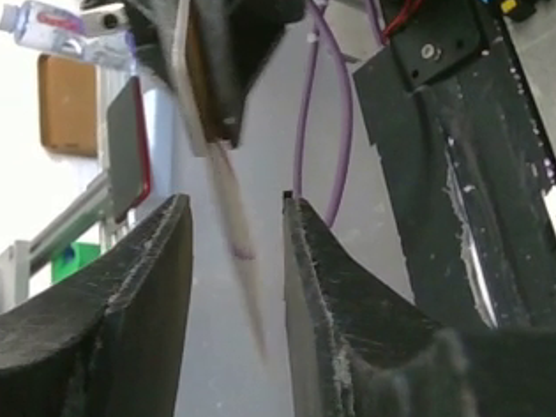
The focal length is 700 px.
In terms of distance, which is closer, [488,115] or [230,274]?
[488,115]

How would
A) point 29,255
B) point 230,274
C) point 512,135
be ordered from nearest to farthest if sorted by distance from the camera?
1. point 512,135
2. point 230,274
3. point 29,255

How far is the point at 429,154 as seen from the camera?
1.543ft

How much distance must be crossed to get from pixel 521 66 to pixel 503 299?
144 mm

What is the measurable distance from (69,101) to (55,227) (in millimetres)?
1652

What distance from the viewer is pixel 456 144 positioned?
1.493 ft

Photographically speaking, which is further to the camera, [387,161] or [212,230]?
[212,230]

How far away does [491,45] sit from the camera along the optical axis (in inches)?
17.37

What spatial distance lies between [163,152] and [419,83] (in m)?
0.344

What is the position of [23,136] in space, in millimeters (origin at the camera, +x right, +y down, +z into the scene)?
(-895, -252, 2405)

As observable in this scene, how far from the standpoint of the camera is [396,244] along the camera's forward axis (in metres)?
0.485

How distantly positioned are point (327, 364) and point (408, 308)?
25 millimetres

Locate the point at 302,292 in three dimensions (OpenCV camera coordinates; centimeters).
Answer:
(0.3, 1.1, 9.5)

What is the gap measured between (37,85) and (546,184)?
93.22 inches

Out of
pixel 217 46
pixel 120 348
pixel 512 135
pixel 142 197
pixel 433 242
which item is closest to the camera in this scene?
pixel 120 348

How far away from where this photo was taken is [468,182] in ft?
1.458

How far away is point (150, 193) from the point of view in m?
0.727

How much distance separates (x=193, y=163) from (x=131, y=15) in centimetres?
50.1

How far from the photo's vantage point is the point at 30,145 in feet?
7.914

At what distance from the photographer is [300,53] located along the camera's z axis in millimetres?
596

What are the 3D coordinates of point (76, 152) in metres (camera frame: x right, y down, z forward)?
(-0.719, -0.200, 2.454)

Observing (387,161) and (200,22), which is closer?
(200,22)

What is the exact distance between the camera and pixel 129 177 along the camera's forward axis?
2.424 feet
